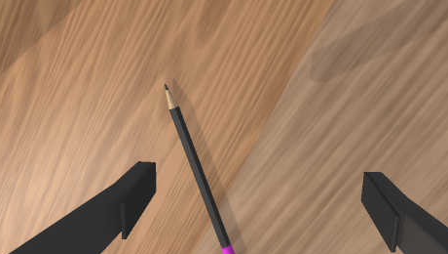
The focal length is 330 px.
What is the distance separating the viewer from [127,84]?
9.25 inches

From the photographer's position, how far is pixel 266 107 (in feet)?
0.722

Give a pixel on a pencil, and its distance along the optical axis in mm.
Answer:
[200,179], 234 mm

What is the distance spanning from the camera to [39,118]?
0.834 feet

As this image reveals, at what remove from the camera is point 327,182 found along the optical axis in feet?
0.737

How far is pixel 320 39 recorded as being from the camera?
0.665ft

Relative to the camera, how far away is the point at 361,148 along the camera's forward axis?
0.215 meters

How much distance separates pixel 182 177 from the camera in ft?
0.800

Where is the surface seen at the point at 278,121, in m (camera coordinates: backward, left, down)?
(-0.221, -0.037, -0.004)

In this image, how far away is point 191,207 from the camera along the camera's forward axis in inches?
9.77
